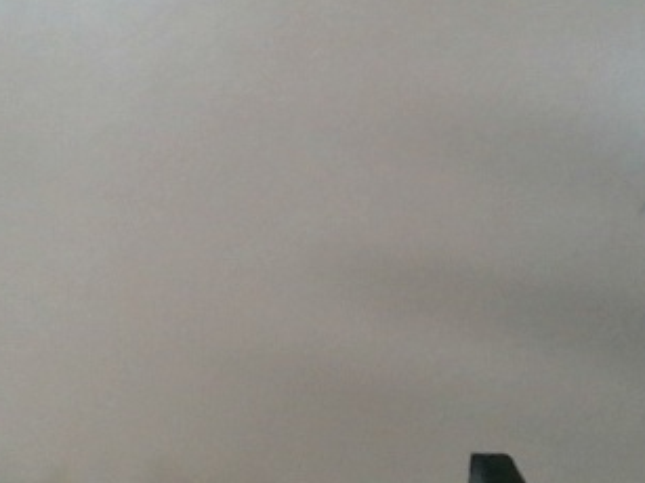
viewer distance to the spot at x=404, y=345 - 52 centimetres
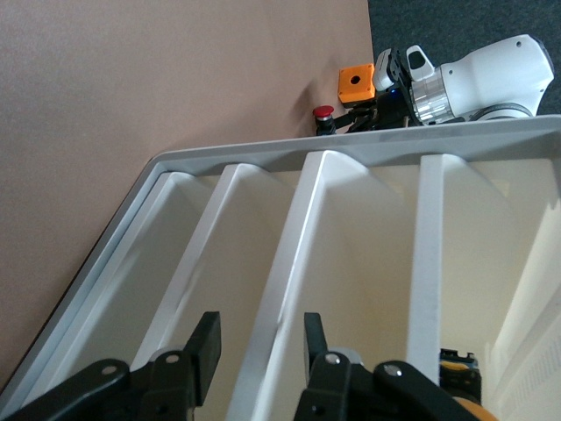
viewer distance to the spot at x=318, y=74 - 66 centimetres
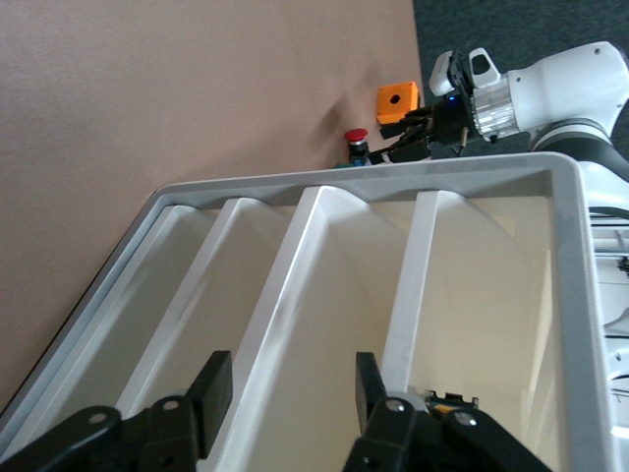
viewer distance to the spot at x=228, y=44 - 39 centimetres
